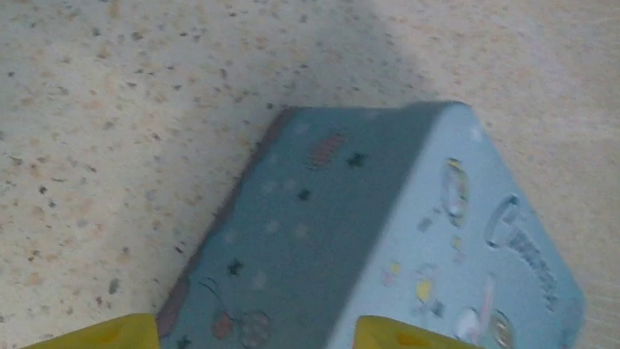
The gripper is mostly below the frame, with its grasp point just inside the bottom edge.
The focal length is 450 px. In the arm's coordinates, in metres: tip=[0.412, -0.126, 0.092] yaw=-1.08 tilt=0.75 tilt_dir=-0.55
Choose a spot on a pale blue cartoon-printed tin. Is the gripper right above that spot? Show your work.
Pale blue cartoon-printed tin: pixel (363, 212)
Going straight down, the gripper lands at: (114, 251)
Gap right in the picture ≈ 0.048 m
Gap up in the picture ≈ 0.018 m
Picture right, in the arm's axes = (cos(yaw), sin(yaw)) = (cos(-1.08), sin(-1.08)) = (0.471, -0.882)
Picture up, in the arm's axes = (-sin(yaw), cos(yaw)) = (0.882, 0.471)
Move = gap right × picture right + gap up × picture up = 0.048 × (0.471, -0.882) + 0.018 × (0.882, 0.471) = (0.038, -0.034) m
Goal = tip + move = (0.412, -0.126) + (0.038, -0.034) = (0.450, -0.160) m
Distance to move = √(0.038² + (-0.034)²) = 0.051 m
Lined up (within 0.02 m)? 0.051 ≥ 0.02, so no
